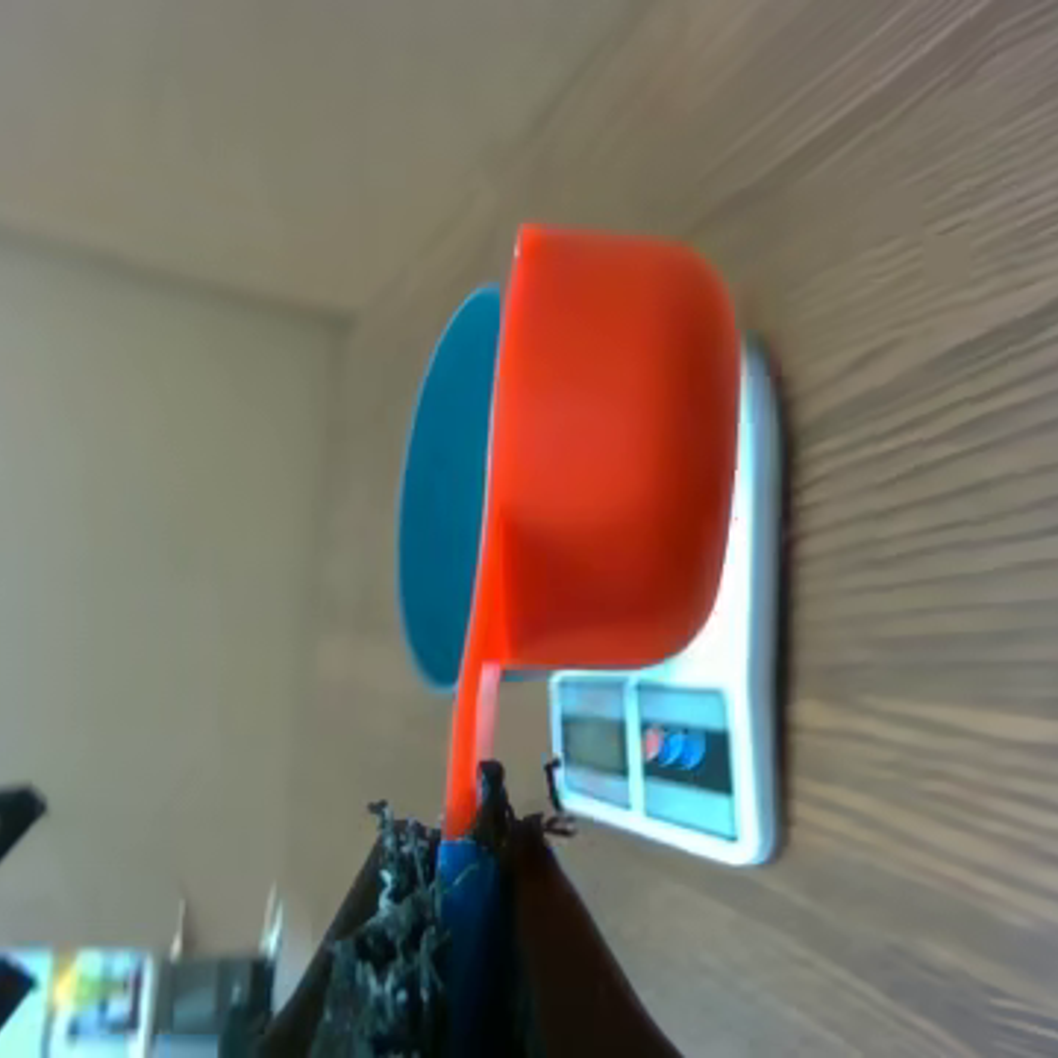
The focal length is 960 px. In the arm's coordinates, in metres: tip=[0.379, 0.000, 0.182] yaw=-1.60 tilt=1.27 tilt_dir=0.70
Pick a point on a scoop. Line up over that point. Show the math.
Scoop: pixel (595, 295)
Where the gripper would land: right of the picture
Gap right in the picture ≈ 0.006 m (measured in the arm's xy plane; from this camera angle, the point appears left of the landing spot)
Gap up in the picture ≈ 0.067 m
Picture right, in the arm's axes = (cos(yaw), sin(yaw)) = (cos(-1.60), sin(-1.60)) = (-0.029, -1.000)
Picture up, in the arm's axes = (-sin(yaw), cos(yaw)) = (1.000, -0.029)
Move = gap right × picture right + gap up × picture up = 0.006 × (-0.029, -1.000) + 0.067 × (1.000, -0.029) = (0.067, -0.008) m
Goal = tip + move = (0.379, 0.000) + (0.067, -0.008) = (0.446, -0.008) m
Length of the move = √(0.067² + (-0.008)²) = 0.067 m
Already lined up (within 0.02 m)? 0.067 ≥ 0.02, so no
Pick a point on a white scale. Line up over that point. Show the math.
White scale: pixel (665, 724)
Where the gripper would land: right of the picture
Gap right in the picture ≈ -0.227 m
Gap up in the picture ≈ 0.059 m
Picture right, in the arm's axes = (cos(yaw), sin(yaw)) = (cos(-1.60), sin(-1.60)) = (-0.029, -1.000)
Picture up, in the arm's axes = (-sin(yaw), cos(yaw)) = (1.000, -0.029)
Move = gap right × picture right + gap up × picture up = -0.227 × (-0.029, -1.000) + 0.059 × (1.000, -0.029) = (0.066, 0.225) m
Goal = tip + move = (0.379, 0.000) + (0.066, 0.225) = (0.445, 0.225) m
Length of the move = √(0.066² + 0.225²) = 0.234 m
Already lined up (within 0.02 m)? 0.234 ≥ 0.02, so no
